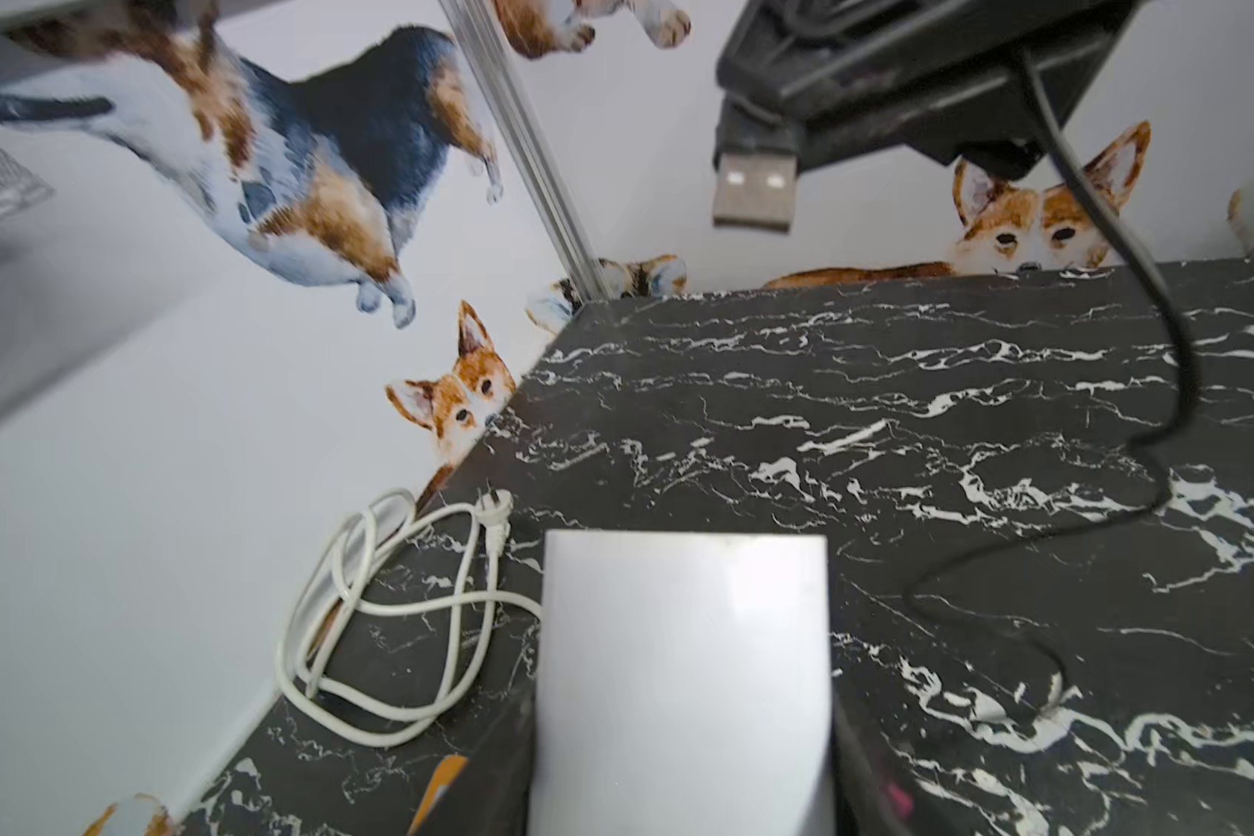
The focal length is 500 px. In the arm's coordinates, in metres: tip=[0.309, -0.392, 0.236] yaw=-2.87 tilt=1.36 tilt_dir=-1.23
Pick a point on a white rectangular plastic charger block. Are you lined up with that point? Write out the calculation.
White rectangular plastic charger block: pixel (683, 652)
Where the gripper would land if it went straight down: (686, 705)
Offset right in the picture ≈ 0.009 m
Offset up in the picture ≈ -0.006 m, ignoring height (the point only appears above the landing spot because of the viewpoint)
Picture right, in the arm's axes = (cos(yaw), sin(yaw)) = (cos(-2.87), sin(-2.87)) = (-0.963, -0.268)
Picture up, in the arm's axes = (-sin(yaw), cos(yaw)) = (0.268, -0.963)
Move = offset right * picture right + offset up * picture up = 0.009 * (-0.963, -0.268) + (-0.006) * (0.268, -0.963) = (-0.010, 0.003) m
Target = tip + move = (0.309, -0.392) + (-0.010, 0.003) = (0.299, -0.389) m
Distance to move = sqrt((-0.010)^2 + 0.003^2) = 0.010 m
Lined up (within 0.02 m)? 0.010 < 0.02, so yes
